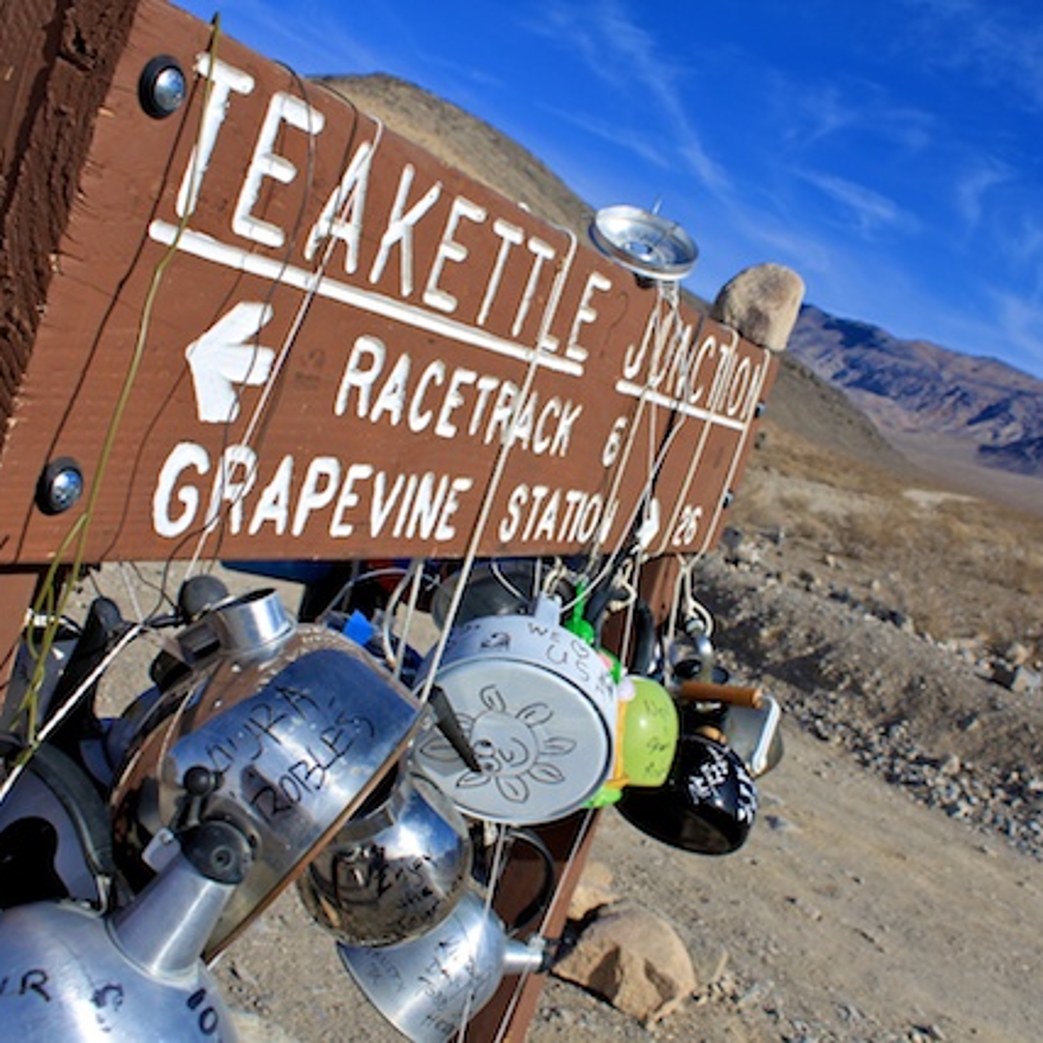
Operator: Not the length, the width: how wide is the white kettle with flower design @ [521, 719]? Tell me briefly.
Robot: Roughly 0.18 m.
Operator: From the stainless steel pot @ [265, 748], how far is the scattered rock @ [631, 961]? Tell me briefly.
Robot: Looks like 1.76 m.
